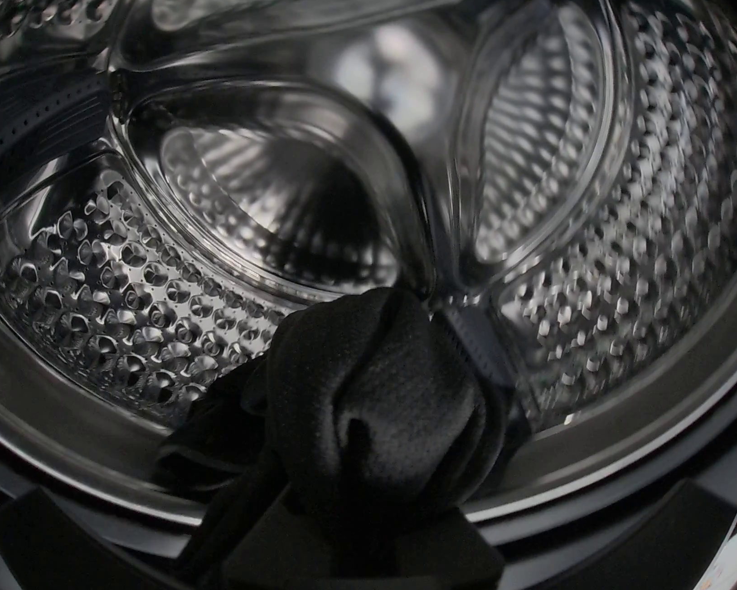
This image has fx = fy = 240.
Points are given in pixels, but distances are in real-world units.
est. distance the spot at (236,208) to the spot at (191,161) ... 6.5 centimetres
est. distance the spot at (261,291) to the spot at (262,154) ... 14.7 centimetres
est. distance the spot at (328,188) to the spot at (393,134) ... 7.3 centimetres
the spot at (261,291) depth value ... 25.6 centimetres
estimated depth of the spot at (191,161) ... 16.6 centimetres
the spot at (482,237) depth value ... 23.5 centimetres
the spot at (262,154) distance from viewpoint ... 17.0 centimetres
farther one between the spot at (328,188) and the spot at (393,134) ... the spot at (328,188)
